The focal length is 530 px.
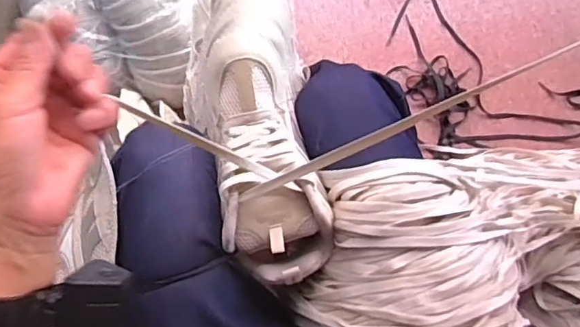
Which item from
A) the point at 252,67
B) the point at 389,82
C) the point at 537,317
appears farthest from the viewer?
the point at 537,317

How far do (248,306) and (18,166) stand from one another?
0.27 metres

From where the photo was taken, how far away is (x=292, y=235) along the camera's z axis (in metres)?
0.46

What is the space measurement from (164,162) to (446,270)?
25.2 centimetres

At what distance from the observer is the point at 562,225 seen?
627 mm

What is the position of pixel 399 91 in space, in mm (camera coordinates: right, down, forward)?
(106, -71, 523)

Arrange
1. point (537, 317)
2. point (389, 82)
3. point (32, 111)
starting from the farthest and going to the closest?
point (537, 317)
point (389, 82)
point (32, 111)

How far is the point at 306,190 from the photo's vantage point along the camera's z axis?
45.0 centimetres

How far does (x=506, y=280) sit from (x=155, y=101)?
1.989ft

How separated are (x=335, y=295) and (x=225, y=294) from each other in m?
0.10

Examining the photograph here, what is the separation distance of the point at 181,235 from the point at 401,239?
18.4 cm

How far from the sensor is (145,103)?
863 mm

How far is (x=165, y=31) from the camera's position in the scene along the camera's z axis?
2.625 feet

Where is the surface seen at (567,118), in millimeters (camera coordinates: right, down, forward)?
(492, -81, 974)

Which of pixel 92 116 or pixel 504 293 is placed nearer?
pixel 92 116

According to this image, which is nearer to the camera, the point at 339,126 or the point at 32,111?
the point at 32,111

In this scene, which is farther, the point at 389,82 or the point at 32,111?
the point at 389,82

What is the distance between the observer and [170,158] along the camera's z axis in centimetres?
44.8

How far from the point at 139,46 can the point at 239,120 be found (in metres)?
0.44

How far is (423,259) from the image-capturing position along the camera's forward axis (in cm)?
45.4

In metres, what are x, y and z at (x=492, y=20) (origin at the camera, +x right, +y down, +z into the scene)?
(0.373, -0.266, 0.994)

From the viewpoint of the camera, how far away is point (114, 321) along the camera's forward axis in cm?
28.7

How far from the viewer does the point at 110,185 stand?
459mm
